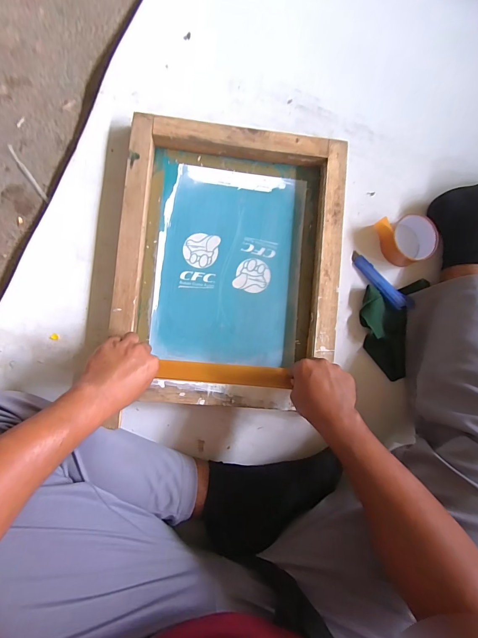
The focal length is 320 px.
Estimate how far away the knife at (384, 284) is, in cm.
61.0
